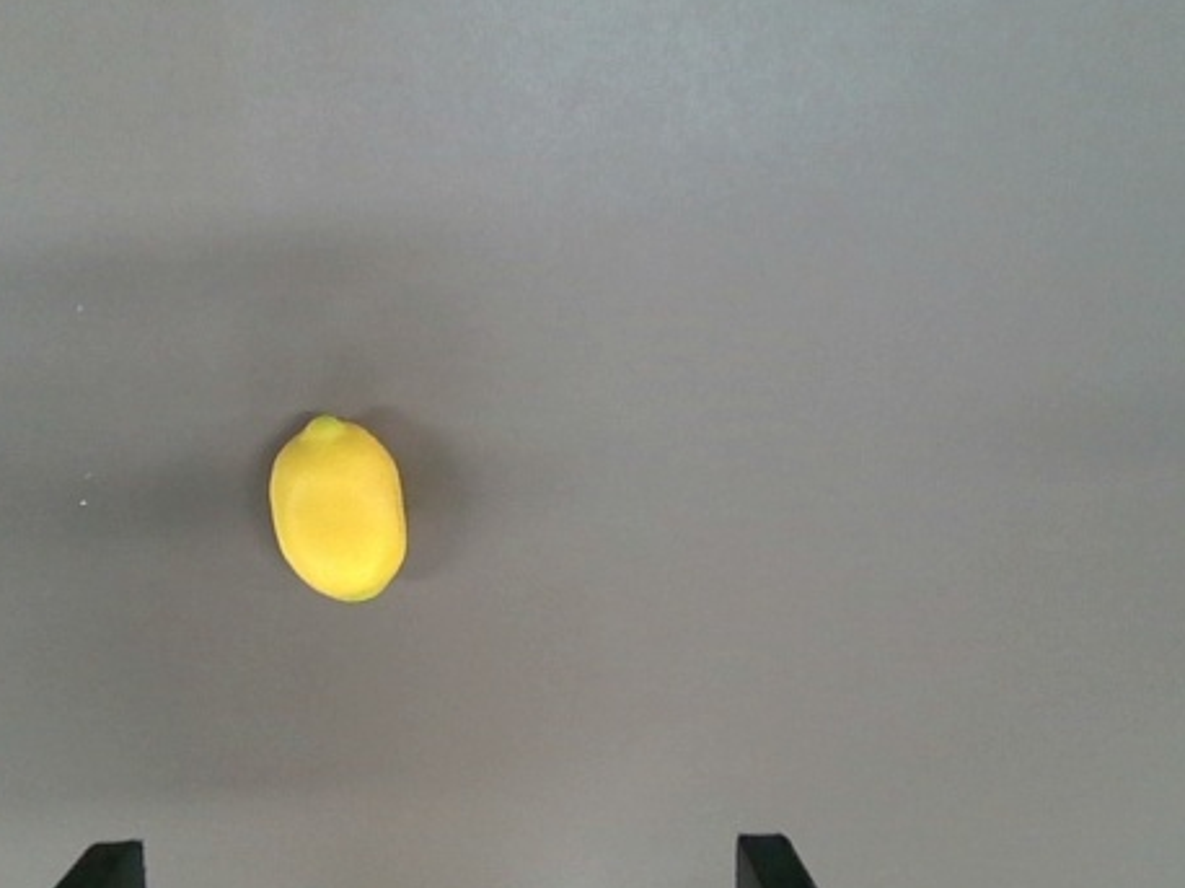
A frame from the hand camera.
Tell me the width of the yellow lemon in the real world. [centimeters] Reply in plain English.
I'd say 6 centimetres.
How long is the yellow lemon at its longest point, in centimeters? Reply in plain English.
It's about 9 centimetres long.
